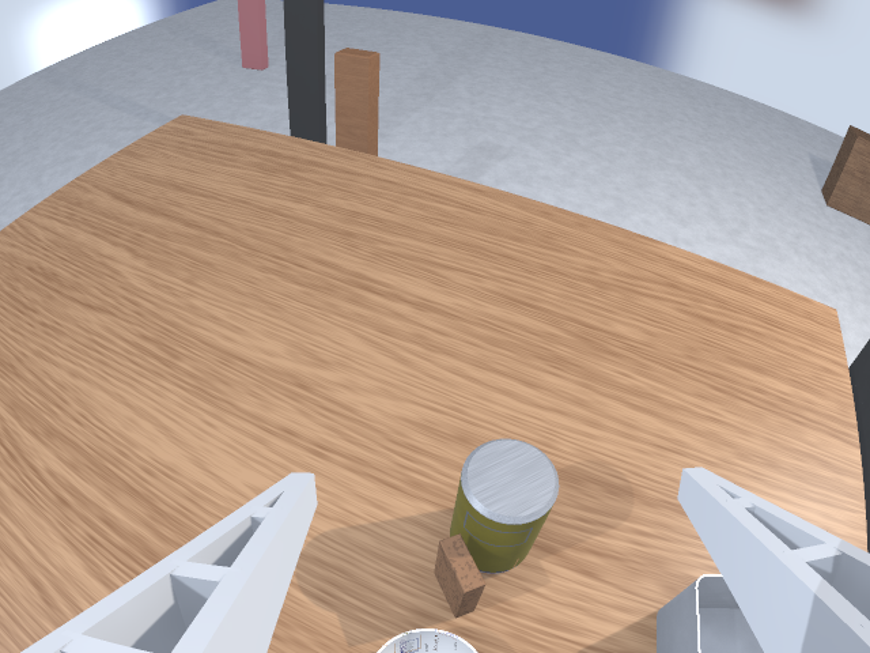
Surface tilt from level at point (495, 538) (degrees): 90
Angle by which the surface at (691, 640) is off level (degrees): 89
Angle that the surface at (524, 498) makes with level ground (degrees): 0
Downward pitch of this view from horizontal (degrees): 44
